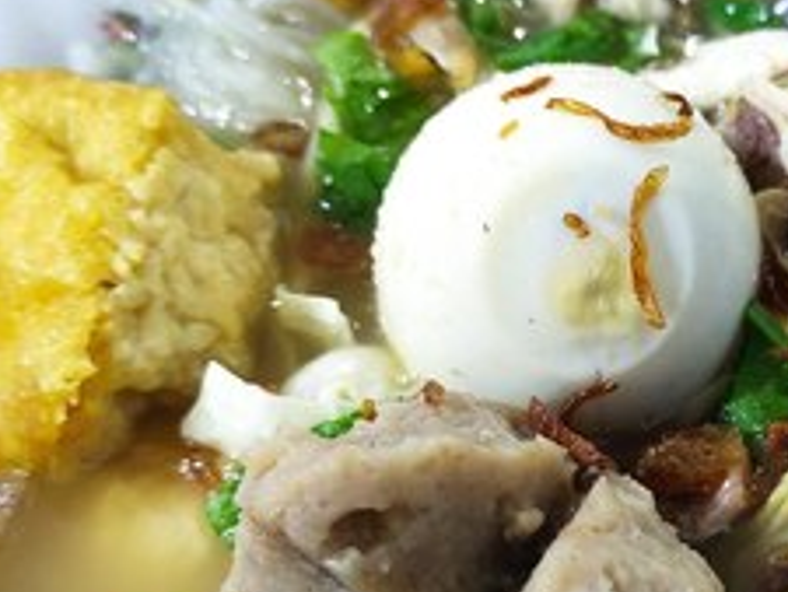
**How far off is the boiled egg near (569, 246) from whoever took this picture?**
Approx. 26.4 cm.

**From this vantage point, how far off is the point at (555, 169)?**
Approx. 26.5 cm.

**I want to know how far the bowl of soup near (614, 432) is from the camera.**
Approx. 27.5 cm.

